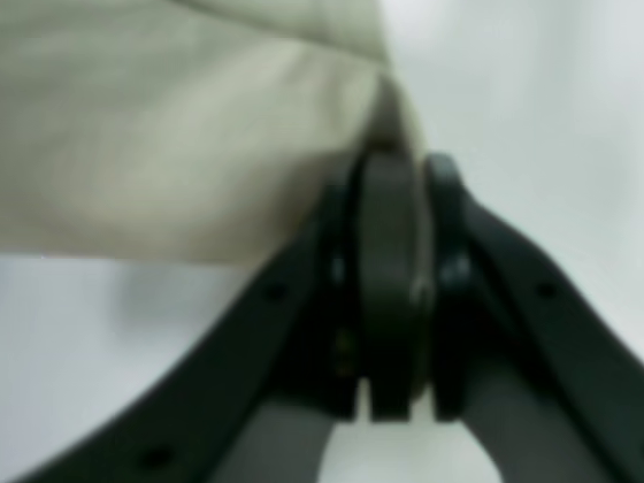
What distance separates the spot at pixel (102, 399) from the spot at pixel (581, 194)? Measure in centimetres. 14.7 cm
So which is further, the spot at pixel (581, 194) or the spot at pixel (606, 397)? the spot at pixel (581, 194)
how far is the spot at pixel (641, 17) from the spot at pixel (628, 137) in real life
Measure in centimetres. 3.6 cm
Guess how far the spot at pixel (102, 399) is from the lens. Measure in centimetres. 17.6 cm
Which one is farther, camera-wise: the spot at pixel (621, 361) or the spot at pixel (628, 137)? the spot at pixel (628, 137)
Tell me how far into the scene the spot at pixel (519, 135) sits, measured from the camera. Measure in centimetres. 18.1 cm
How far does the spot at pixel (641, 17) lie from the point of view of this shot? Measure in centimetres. 17.9 cm
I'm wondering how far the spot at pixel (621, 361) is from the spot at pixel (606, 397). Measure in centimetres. 0.7 cm
